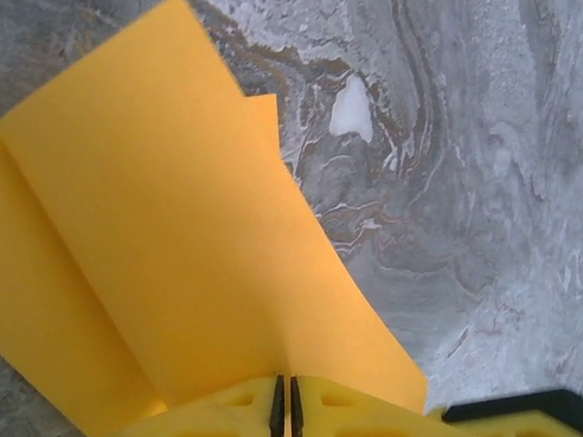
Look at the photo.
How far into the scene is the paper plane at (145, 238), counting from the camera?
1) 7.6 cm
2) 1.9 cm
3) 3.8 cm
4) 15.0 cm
1
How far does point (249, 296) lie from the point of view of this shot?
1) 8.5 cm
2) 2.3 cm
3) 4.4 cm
1
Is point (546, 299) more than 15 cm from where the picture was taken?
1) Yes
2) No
1
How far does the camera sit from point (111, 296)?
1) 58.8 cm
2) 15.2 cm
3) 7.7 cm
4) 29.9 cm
3
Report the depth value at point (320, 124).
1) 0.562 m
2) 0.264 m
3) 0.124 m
3
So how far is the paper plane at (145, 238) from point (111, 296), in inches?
0.5 in.
